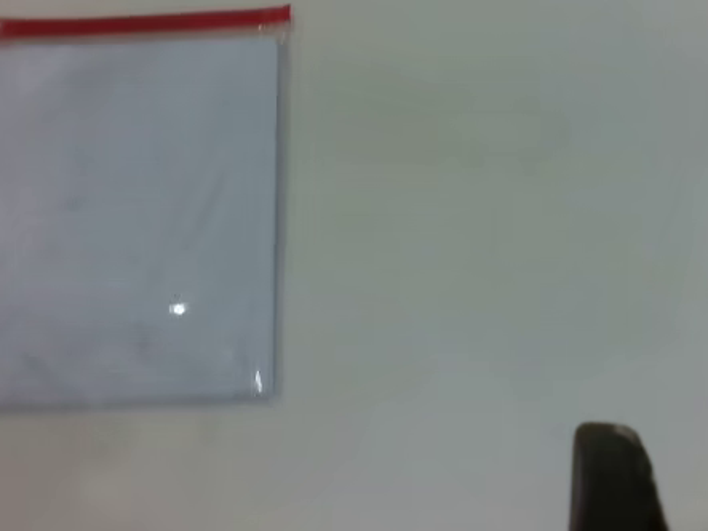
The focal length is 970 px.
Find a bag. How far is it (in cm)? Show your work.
Pixel: (104, 218)
Edges: (108, 18), (108, 407)
Size in the image = 407 - 18 = 389 px
True size: about 23.9 cm
Depth = focal length * true size / size in the image = 970 * 23.9 / 389 = 59.6 cm
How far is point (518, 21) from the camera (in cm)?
58.7
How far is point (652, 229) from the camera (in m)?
0.54
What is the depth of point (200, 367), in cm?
53.3
